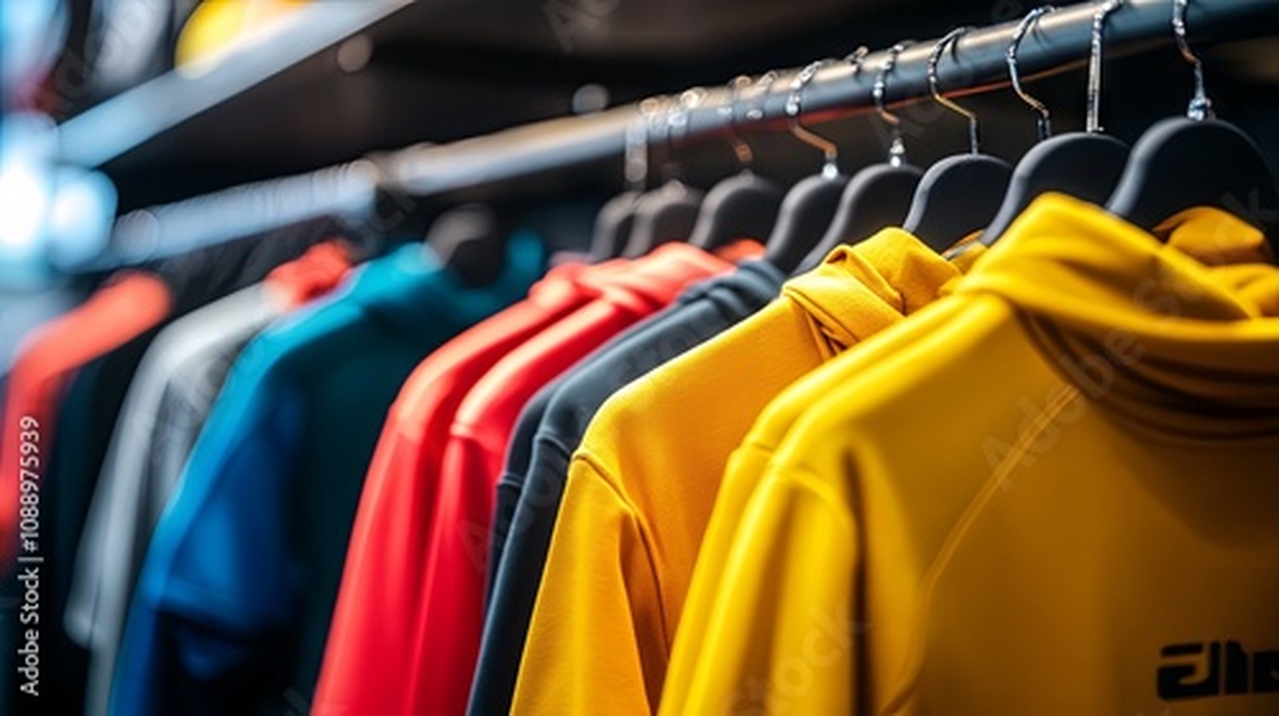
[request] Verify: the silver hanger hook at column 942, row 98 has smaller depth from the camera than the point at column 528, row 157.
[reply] yes
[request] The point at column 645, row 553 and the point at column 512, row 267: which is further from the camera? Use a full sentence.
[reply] Between the point at column 645, row 553 and the point at column 512, row 267, the greater distance from the camera belongs to the point at column 512, row 267.
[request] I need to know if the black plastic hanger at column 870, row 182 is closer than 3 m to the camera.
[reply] yes
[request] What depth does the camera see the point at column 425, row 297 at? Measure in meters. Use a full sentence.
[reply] The camera sees the point at column 425, row 297 at a depth of 2.15 m.
